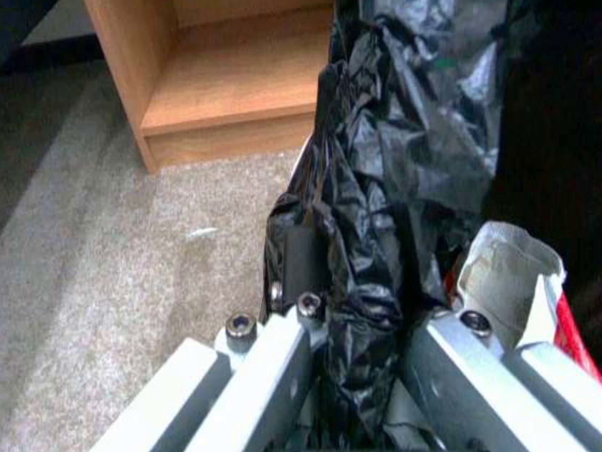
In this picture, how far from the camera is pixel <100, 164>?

Approximately 25.6 inches.

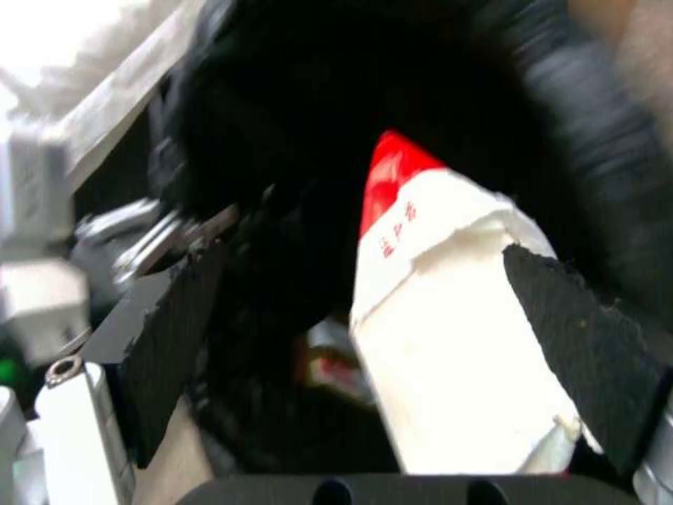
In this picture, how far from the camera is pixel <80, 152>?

Approximately 18.8 inches.

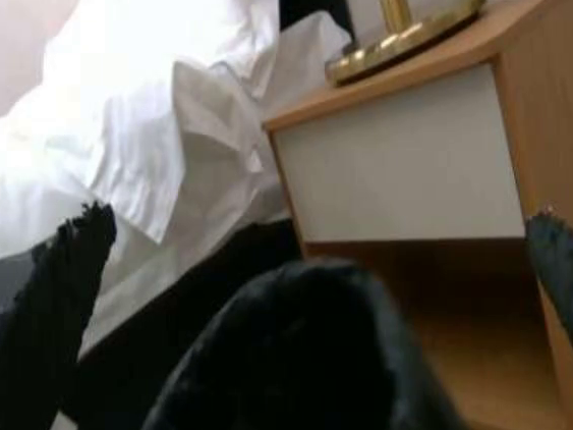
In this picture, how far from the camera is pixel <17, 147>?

Approximately 28.4 inches.

